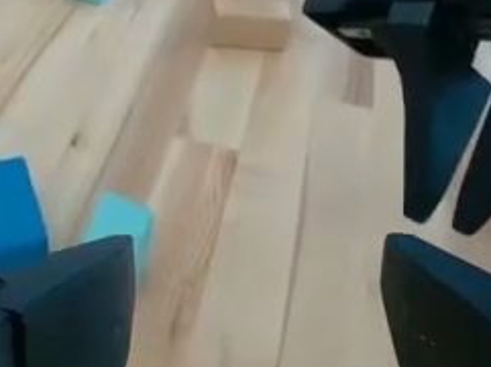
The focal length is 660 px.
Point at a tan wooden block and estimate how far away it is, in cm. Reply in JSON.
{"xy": [253, 19], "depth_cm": 51.2}
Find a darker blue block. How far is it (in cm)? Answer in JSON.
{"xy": [9, 213], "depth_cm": 33.1}
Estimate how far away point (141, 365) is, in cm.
31.3
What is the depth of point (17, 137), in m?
0.41
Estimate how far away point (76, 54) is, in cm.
48.8
